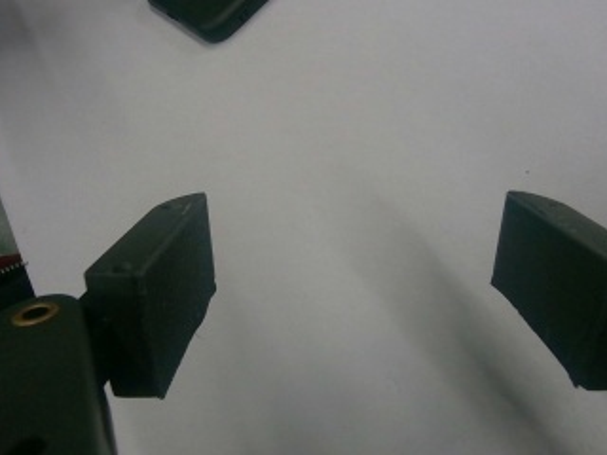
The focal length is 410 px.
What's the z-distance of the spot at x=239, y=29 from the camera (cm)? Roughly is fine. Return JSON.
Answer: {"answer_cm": 22}
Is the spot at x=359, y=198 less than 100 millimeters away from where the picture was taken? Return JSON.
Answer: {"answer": false}
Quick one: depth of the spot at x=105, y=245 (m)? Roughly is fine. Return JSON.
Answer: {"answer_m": 0.19}
